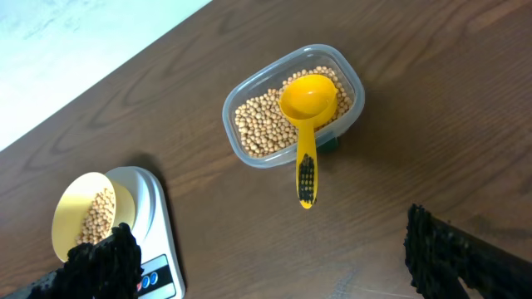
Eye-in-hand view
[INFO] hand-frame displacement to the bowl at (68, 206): left: 28.4 cm, down: 16.6 cm, forward: 24.3 cm
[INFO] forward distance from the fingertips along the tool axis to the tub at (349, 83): 22.6 cm
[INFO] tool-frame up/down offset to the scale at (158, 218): down: 17.8 cm
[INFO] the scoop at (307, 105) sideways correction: right: 5.1 cm
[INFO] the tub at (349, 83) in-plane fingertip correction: right: 9.3 cm, up: 1.3 cm
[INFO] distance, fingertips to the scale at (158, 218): 33.1 cm
